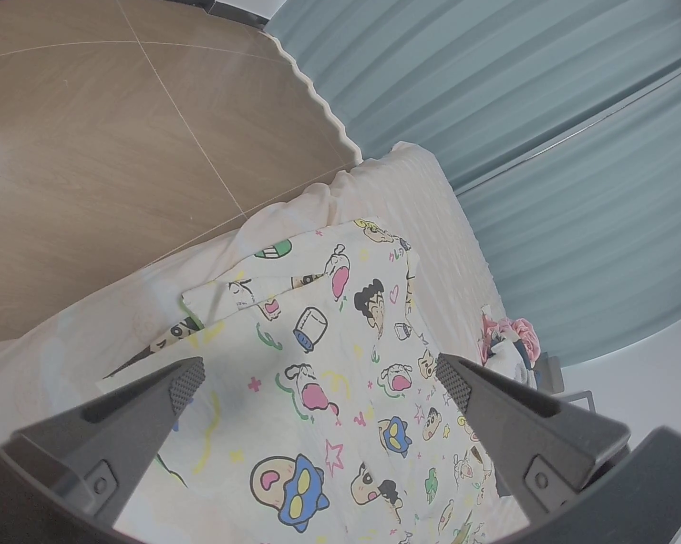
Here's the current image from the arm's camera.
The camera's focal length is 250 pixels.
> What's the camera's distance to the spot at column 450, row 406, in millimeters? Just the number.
345
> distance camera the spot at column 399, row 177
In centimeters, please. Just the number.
53.0
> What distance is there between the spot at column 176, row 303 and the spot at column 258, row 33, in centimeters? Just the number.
189.9
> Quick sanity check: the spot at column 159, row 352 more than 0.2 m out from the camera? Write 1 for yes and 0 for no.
0
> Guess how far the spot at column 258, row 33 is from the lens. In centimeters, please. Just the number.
110.7
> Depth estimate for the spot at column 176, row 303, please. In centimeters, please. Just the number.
13.3
